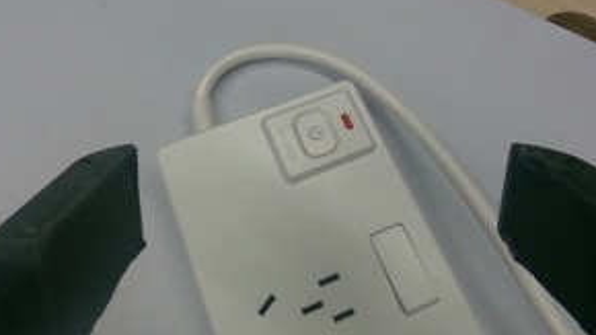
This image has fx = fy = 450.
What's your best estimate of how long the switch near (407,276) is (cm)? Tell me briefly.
Estimated 2.8 centimeters.
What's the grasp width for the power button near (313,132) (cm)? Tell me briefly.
1.3 centimeters
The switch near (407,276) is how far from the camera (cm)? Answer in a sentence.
It's 15.6 centimeters away.
